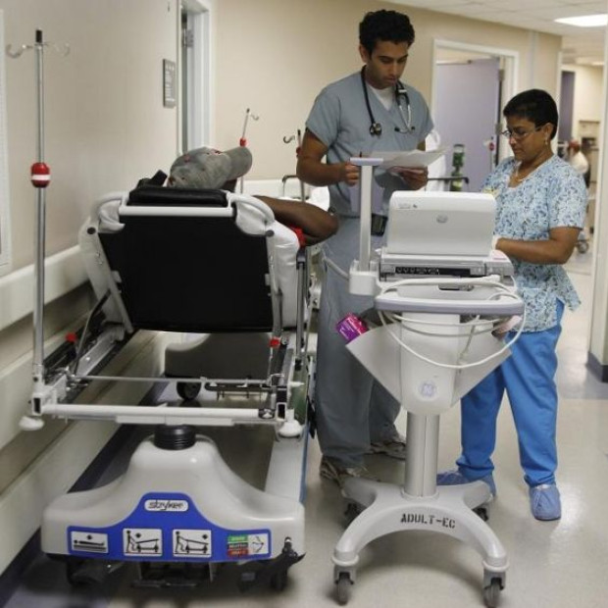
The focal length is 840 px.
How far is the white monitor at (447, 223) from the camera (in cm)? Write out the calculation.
Edges: (388, 222), (494, 225)
Actual size ≈ 26.3 cm
Size in the image = √((494 − 388)² + (225 − 222)²) = 106 px
Depth = focal length × actual size / size in the image = 840 × 26.3 / 106 = 208.4 cm
